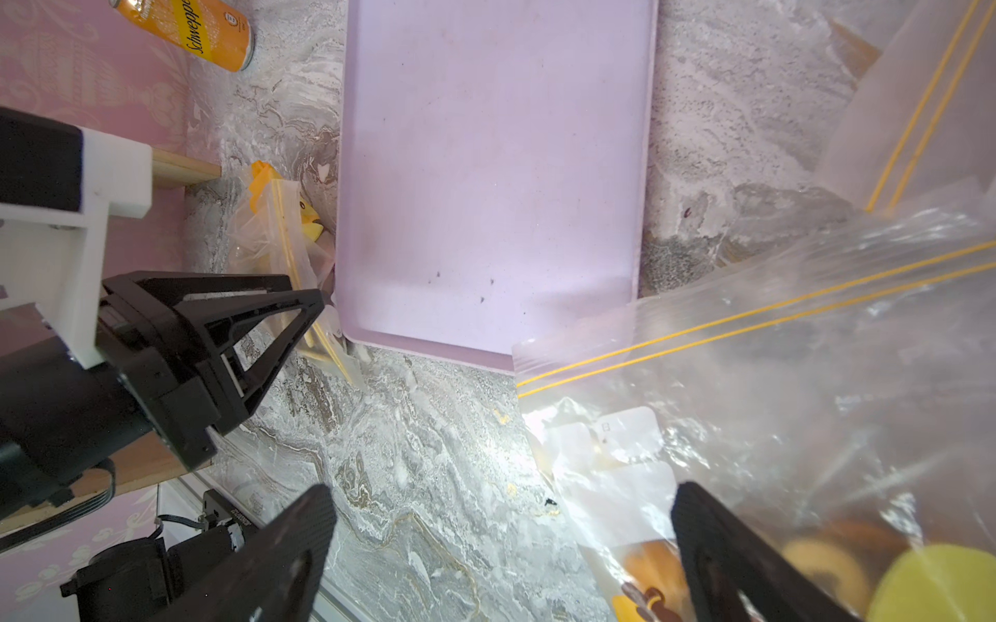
(1) In the left-right direction, how far is the lilac tray @ (496,102) from the fingers?
Solution: Left: 0.4 centimeters
(2) if the hand moves 30 centimeters straight ahead, does it still fall short of the lilac tray @ (496,102)
A. Yes B. No
Solution: B
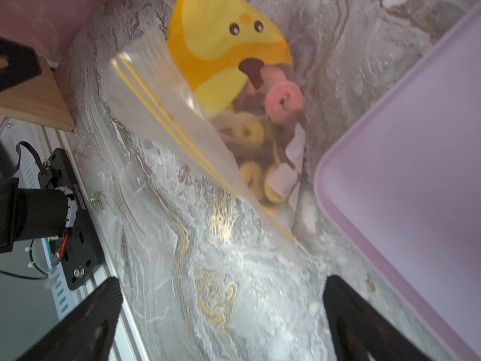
(3) In the left-right direction, how far is the pink cookie @ (283,101) from the fingers?
A. right: 4.6 centimeters B. left: 4.6 centimeters
Solution: A
(4) if the hand moves 4.9 centimeters straight ahead, does it still fall short of the pink cookie @ (283,101)
A. Yes B. No
Solution: A
